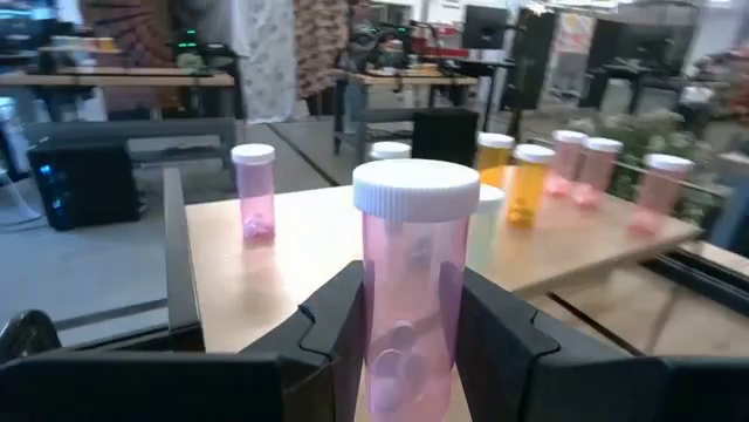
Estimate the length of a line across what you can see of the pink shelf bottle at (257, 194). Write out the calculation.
True size: about 2.3 cm
Endpoints: (239, 194), (274, 194)
Size in pixels = 274 - 239 = 35 px
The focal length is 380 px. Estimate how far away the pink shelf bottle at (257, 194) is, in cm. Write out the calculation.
Distance = focal length * true size / size in pixels = 380 * 2.3 / 35 = 25.0 cm
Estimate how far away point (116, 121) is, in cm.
243.5
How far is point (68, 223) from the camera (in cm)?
222.4
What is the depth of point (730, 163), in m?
1.218
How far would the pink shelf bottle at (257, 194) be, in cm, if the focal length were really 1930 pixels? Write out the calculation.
Distance = focal length * true size / size in pixels = 1930 * 2.3 / 35 = 126.8 cm
